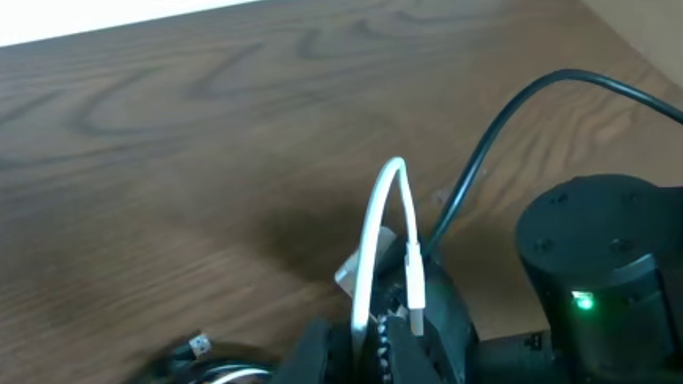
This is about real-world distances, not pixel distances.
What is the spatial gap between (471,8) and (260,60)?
1.158 ft

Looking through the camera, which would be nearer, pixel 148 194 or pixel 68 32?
pixel 148 194

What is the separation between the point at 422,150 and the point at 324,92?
0.391 ft

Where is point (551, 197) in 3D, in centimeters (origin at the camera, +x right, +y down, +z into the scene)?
(8.8, 0.2, 21.2)

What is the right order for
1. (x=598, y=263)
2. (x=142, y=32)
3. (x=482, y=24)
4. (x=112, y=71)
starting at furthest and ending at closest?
(x=482, y=24)
(x=142, y=32)
(x=112, y=71)
(x=598, y=263)

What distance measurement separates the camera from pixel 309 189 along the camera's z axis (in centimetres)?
46.2

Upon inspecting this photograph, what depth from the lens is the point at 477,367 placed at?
9.90 inches

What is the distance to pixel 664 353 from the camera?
0.609 ft

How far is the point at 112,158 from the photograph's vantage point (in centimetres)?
42.1

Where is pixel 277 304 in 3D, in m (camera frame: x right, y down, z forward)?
(-0.048, 0.085, 0.396)

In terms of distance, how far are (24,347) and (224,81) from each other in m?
0.281

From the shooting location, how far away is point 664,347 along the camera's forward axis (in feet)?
0.605

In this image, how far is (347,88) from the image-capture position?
1.796 ft

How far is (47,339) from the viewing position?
0.338 m

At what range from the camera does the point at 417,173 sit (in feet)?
1.681

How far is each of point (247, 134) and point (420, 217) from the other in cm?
17.9

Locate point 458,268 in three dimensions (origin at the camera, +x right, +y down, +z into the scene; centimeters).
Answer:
(10.6, 6.9, 46.4)

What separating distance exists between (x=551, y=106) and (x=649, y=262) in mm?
524

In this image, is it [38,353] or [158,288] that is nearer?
[38,353]

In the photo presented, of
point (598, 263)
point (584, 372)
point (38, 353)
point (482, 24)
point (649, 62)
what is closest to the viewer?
point (598, 263)

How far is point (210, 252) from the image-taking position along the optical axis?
15.85 inches

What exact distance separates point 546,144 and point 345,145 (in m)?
0.260

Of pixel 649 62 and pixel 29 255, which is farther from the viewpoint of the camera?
pixel 649 62
